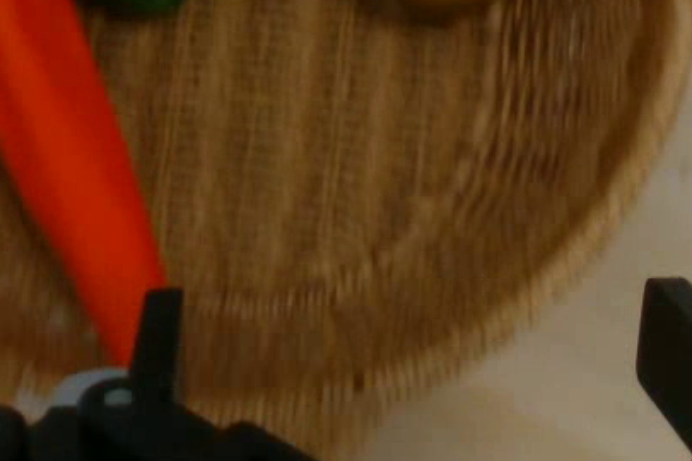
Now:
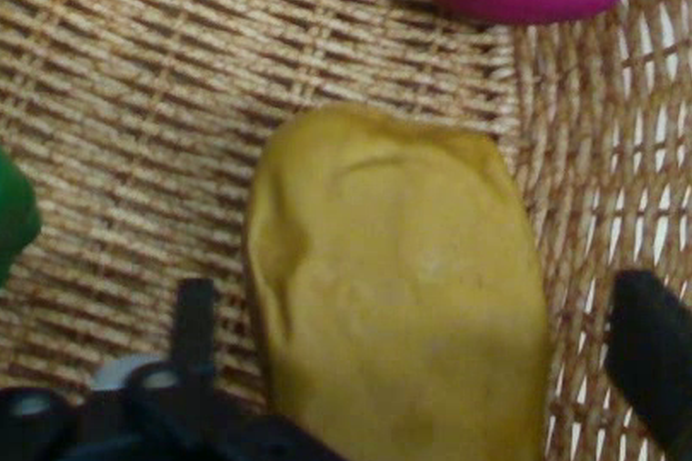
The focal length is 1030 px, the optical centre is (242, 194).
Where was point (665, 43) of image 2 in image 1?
out of view
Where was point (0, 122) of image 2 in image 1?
out of view
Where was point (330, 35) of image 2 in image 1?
out of view
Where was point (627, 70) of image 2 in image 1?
out of view
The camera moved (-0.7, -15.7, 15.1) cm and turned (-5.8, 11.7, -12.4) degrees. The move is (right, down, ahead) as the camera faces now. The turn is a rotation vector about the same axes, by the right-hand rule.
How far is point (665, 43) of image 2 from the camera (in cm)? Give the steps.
Match in image 1: out of view, so can't triangulate
Depth: about 23.0 cm
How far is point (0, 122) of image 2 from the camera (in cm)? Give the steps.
Match in image 1: out of view, so can't triangulate
Depth: about 23.0 cm
